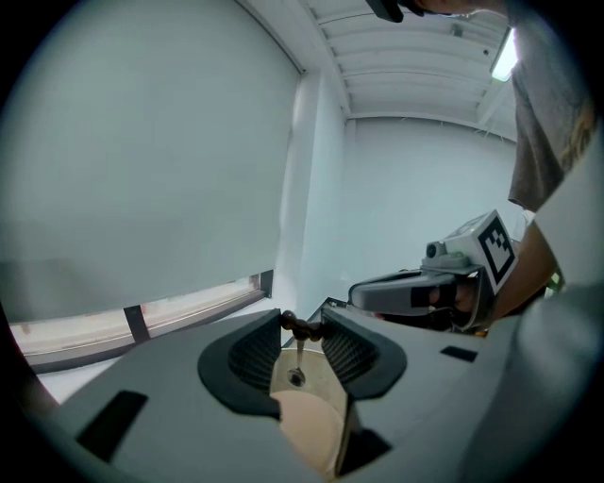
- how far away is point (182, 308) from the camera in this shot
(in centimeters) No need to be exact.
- Approximately 67cm
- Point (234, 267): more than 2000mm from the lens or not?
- Nope
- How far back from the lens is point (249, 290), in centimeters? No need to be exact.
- Approximately 114cm
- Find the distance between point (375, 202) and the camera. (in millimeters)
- Approximately 1710mm
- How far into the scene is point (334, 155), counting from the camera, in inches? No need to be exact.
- Approximately 54in
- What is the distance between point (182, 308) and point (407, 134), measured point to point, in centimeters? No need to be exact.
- Approximately 302cm
